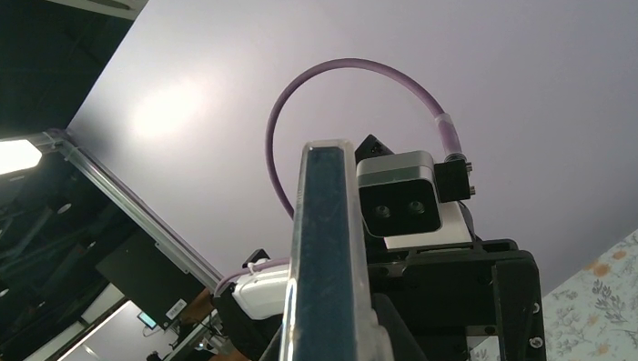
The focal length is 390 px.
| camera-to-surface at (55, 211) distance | 4048 mm. |
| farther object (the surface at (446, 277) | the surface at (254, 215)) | The surface at (254, 215). |
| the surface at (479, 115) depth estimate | 712 mm. |
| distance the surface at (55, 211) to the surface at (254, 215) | 4066 mm. |
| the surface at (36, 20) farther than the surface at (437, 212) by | 2300 mm. |
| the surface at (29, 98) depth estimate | 2933 mm. |
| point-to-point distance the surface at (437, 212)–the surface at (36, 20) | 3103 mm. |
